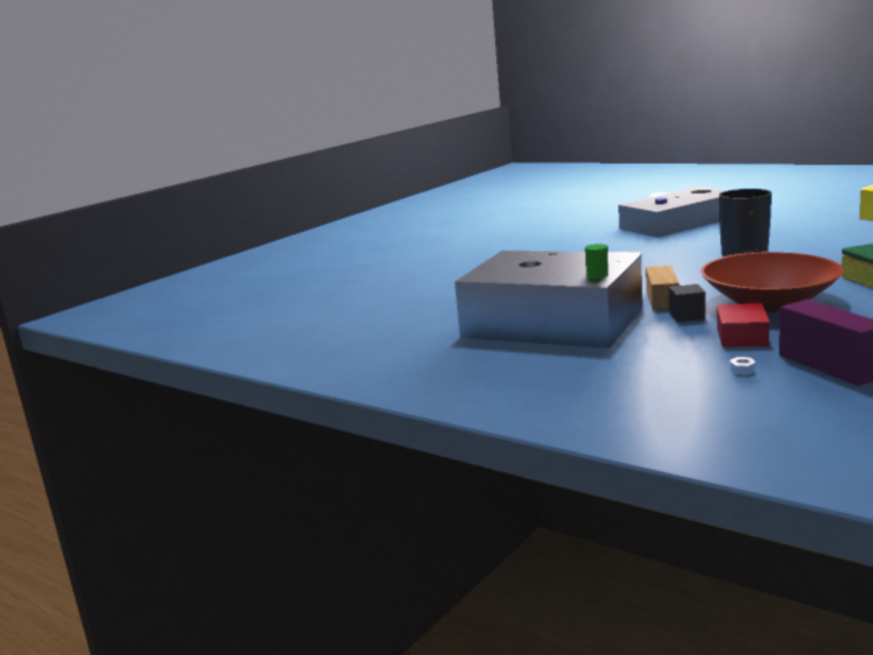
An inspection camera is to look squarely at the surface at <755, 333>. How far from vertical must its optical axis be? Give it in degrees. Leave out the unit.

90

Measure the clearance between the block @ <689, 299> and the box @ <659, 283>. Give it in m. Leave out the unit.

0.011

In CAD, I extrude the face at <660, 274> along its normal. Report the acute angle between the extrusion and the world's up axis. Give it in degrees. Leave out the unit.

0

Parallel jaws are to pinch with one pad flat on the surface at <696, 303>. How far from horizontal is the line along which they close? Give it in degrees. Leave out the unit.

0

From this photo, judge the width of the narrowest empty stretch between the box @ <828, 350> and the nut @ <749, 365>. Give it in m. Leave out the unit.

0.035

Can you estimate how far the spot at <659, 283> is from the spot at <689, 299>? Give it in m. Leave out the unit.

0.046

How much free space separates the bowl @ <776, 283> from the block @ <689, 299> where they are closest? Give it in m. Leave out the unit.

0.008

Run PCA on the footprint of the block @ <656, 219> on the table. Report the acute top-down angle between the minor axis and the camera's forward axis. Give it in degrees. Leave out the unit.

28

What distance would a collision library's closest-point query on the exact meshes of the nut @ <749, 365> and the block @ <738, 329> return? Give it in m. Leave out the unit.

0.045

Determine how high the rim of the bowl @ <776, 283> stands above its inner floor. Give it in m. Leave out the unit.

0.029

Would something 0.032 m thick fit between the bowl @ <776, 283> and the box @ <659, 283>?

No

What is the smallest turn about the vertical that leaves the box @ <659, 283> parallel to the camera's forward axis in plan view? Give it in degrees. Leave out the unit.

9

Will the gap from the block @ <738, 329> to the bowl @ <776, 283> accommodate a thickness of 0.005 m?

Yes

